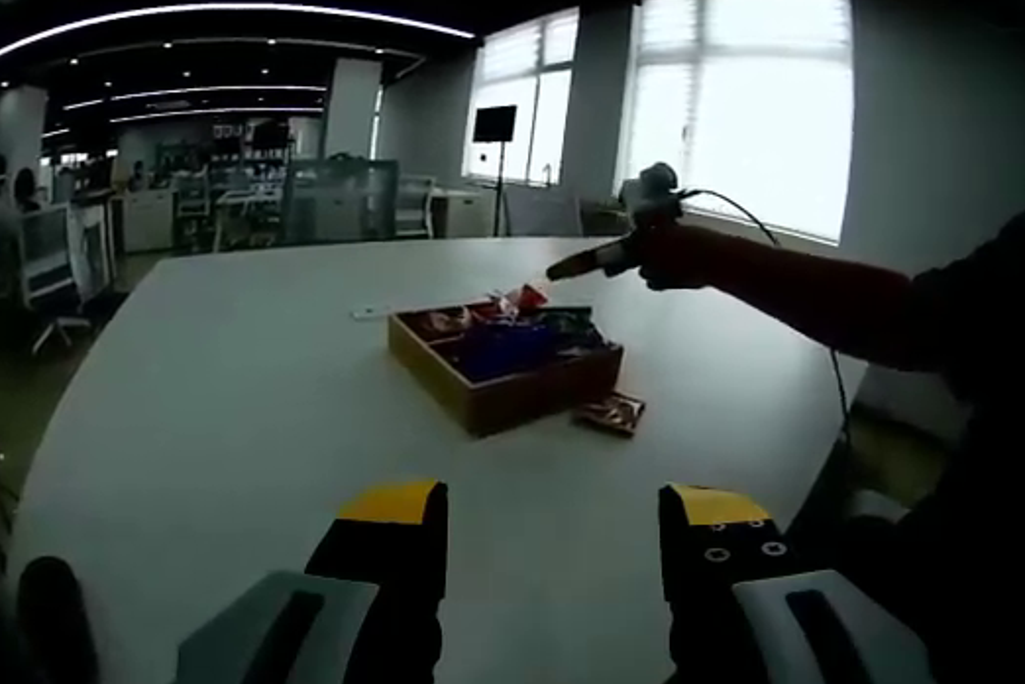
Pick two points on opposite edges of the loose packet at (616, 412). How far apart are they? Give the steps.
Actual span ≈ 5.4 cm
Edges: (589, 403), (639, 420)
Span in pixels = √((639 − 589)² + (420 − 403)²) = 53 px
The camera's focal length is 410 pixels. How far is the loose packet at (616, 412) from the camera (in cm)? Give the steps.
Distance = focal length × actual span ÷ span in pixels = 410 × 5.4 ÷ 53 = 41.8 cm
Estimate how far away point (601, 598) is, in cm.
19.4
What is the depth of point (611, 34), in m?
2.854
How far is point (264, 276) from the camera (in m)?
0.699
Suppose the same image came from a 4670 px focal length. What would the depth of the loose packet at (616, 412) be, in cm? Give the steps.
Distance = focal length × actual span ÷ span in pixels = 4670 × 5.4 ÷ 53 = 475.8 cm
